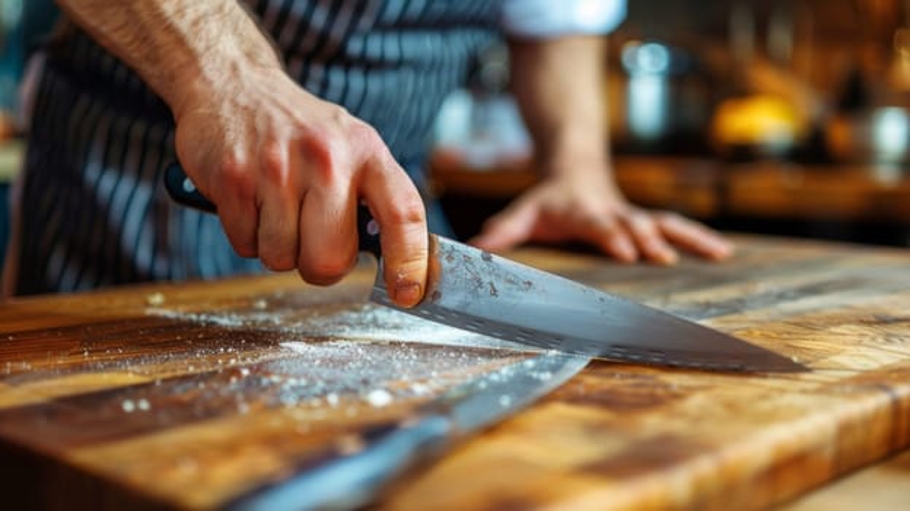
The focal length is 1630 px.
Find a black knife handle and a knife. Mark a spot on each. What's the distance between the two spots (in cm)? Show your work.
Black knife handle: at (207, 206), depth ≈ 82.5 cm
Knife: at (541, 308), depth ≈ 78.7 cm
Difference in the image plane ≈ 17.4 cm
Depth difference = 82.5 - 78.7 = 3.8 cm
Straight-line distance = √(difference in the image plane² + depth difference²) = √(17.4² + 3.8²) = 17.8 cm
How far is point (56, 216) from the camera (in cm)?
107.3
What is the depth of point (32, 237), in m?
1.09
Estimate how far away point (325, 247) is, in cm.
77.9
